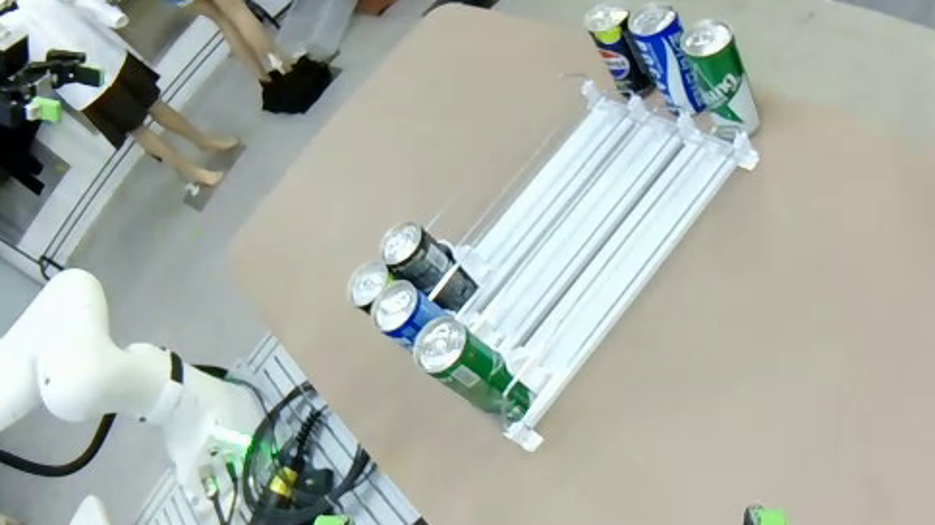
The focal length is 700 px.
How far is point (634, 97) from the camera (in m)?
0.79
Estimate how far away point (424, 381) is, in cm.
76.1
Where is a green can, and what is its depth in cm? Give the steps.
Pixel: (451, 352)
Edges: (458, 390), (491, 350)
Apparent span = sqrt((491 - 458)**2 + (390 - 350)**2) = 52 px
Actual span ~ 4.5 cm
Depth = focal length * actual span / apparent span = 700 * 4.5 / 52 = 60.6 cm
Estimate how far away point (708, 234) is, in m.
0.69
